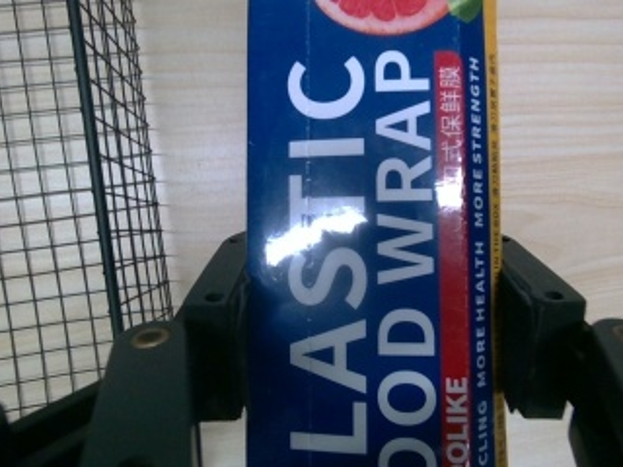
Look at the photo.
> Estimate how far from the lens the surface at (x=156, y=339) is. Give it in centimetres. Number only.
6.8
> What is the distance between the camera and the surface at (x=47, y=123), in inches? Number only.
8.3
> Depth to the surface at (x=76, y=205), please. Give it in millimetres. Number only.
214
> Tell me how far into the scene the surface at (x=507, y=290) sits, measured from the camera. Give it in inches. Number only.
3.0
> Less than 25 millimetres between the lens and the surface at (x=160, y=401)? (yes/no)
No.
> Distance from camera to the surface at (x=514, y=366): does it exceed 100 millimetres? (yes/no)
No.
